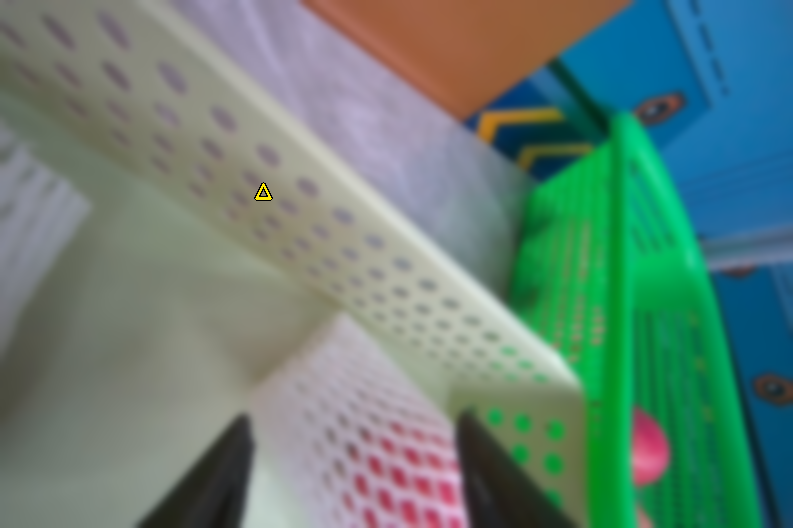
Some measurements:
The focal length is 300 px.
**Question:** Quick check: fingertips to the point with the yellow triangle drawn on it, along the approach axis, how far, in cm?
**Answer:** Around 4 centimetres to go.

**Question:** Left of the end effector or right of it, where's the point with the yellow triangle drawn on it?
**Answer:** It's left for the point with the yellow triangle drawn on it.

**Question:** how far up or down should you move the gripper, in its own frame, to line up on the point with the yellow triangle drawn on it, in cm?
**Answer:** Roughly 6 centimetres up.

